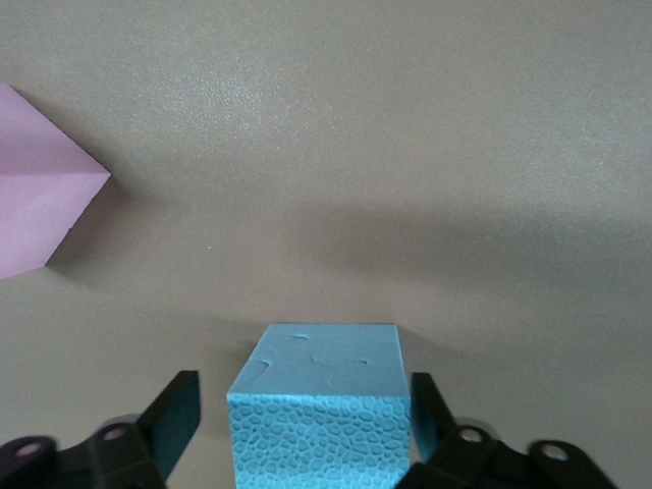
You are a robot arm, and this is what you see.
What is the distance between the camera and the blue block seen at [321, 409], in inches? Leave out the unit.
5.0
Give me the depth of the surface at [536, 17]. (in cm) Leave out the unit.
15.4
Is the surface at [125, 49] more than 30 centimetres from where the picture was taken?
Nope
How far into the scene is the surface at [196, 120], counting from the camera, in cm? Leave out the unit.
17.1
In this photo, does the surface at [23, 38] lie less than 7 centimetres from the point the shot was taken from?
Nope
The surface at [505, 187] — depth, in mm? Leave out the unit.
168
